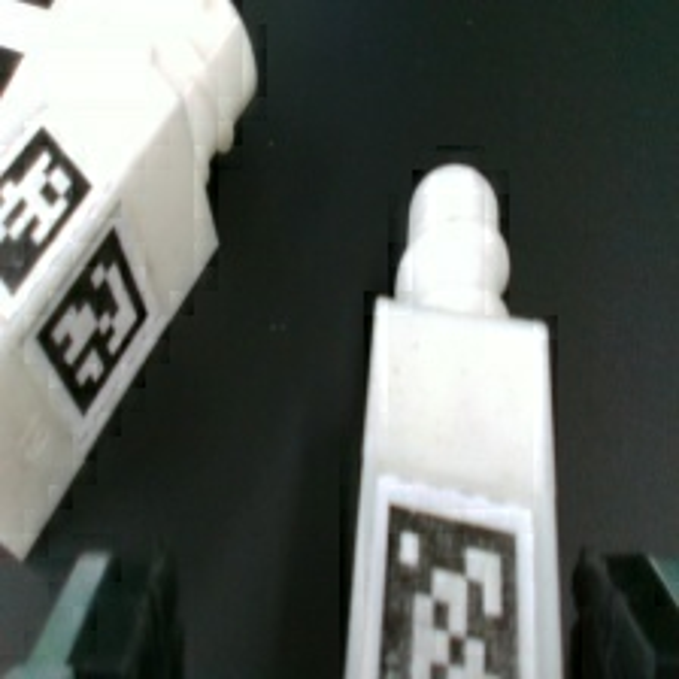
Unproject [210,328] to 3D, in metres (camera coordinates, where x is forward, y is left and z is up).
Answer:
(0.124, 0.035, 0.001)

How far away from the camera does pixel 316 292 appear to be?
126 millimetres

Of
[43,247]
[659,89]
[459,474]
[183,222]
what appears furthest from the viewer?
[659,89]

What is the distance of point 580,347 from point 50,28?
0.176m

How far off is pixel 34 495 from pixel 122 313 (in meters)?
0.029

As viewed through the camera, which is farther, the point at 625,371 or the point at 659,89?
the point at 659,89

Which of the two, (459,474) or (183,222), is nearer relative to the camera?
(459,474)

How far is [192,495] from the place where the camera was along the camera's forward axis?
0.110 metres

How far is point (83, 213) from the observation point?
0.100 meters

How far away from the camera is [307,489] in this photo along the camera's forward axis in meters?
0.109

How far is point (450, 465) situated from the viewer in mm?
77

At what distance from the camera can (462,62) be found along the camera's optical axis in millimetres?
150

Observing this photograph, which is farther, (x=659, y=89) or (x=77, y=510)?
(x=659, y=89)

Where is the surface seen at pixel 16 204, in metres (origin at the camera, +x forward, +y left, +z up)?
(0.101, 0.069, 0.015)

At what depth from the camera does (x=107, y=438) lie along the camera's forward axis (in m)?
0.115

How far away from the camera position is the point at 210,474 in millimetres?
111

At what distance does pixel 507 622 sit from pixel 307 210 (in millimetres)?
85

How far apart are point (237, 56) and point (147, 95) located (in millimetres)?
28

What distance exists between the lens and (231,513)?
0.108 metres

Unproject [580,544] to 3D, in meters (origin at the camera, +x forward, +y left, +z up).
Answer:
(0.102, -0.050, -0.025)

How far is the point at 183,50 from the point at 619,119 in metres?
0.121

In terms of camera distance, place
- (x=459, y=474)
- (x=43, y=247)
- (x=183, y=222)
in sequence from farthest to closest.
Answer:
(x=183, y=222) > (x=43, y=247) > (x=459, y=474)

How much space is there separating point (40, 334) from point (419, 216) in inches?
3.12
